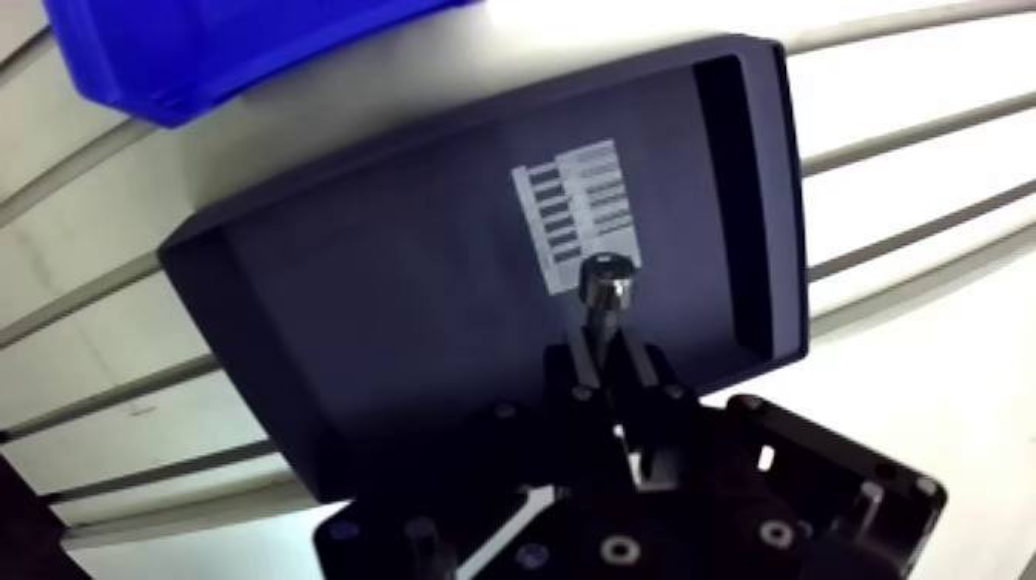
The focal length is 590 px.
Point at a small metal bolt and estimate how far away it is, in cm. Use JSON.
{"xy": [606, 283], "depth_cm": 16.2}
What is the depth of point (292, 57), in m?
0.144
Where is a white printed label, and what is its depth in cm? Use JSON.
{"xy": [574, 213], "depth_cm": 20.2}
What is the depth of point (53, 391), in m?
0.229
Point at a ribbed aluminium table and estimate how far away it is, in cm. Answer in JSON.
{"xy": [925, 201], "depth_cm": 21.6}
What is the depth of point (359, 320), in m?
0.216
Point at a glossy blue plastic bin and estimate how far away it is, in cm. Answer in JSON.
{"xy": [216, 48], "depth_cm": 15.5}
